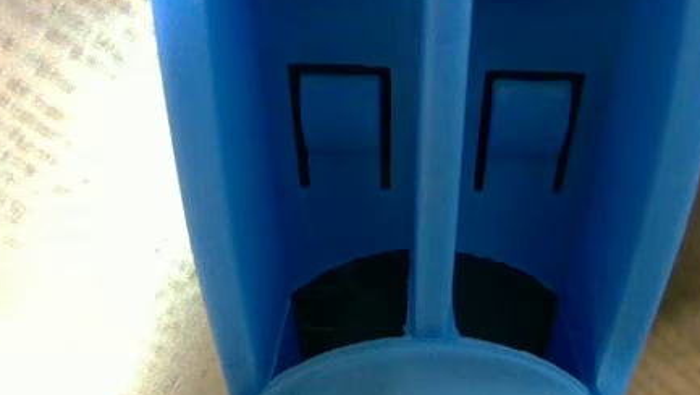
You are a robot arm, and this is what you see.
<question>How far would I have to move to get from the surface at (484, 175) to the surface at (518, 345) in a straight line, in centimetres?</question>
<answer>2.6 centimetres</answer>
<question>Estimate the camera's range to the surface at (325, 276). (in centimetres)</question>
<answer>7.3 centimetres</answer>
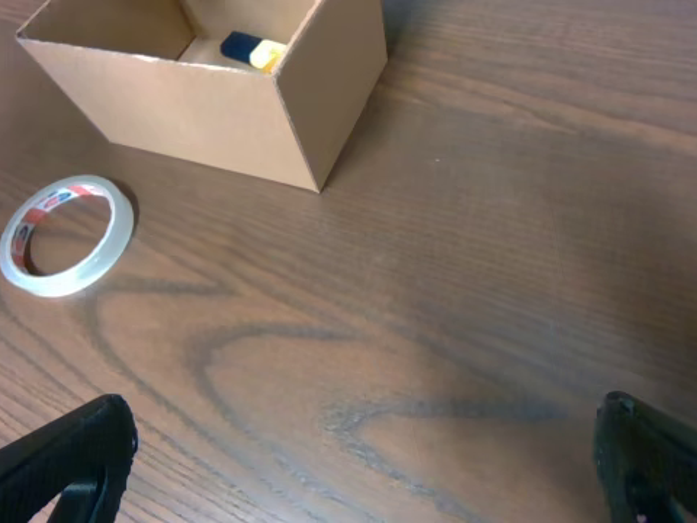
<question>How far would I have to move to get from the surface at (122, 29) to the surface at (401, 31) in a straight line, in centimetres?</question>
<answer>21.7 centimetres</answer>
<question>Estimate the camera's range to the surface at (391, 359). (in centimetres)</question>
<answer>25.9 centimetres</answer>
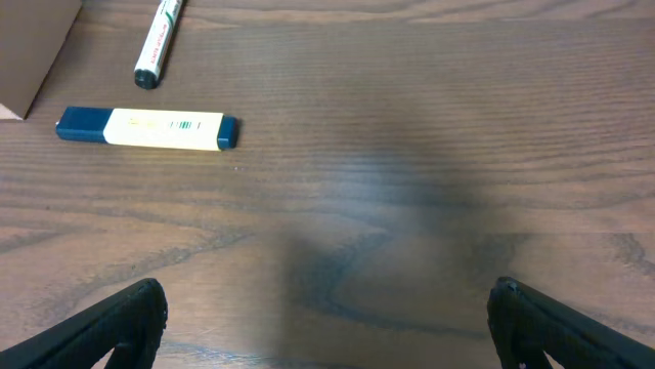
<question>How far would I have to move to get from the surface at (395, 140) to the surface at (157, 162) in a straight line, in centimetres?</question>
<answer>15.8 centimetres</answer>
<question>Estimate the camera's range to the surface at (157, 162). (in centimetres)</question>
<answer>21.9 centimetres</answer>
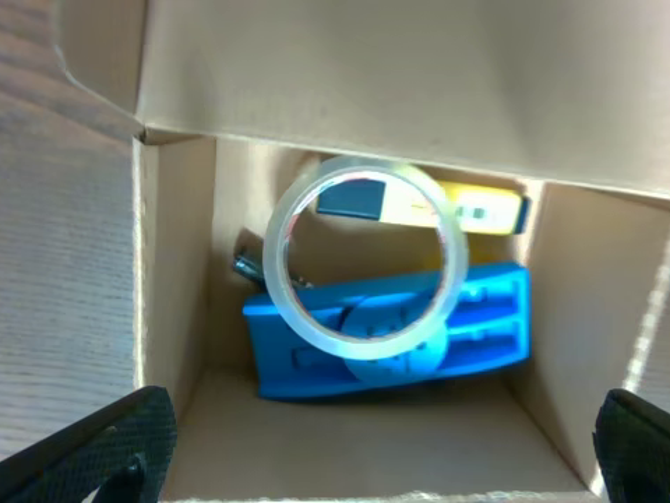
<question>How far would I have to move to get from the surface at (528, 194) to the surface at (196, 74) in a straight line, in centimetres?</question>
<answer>19.0 centimetres</answer>
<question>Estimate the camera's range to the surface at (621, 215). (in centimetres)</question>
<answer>19.1 centimetres</answer>
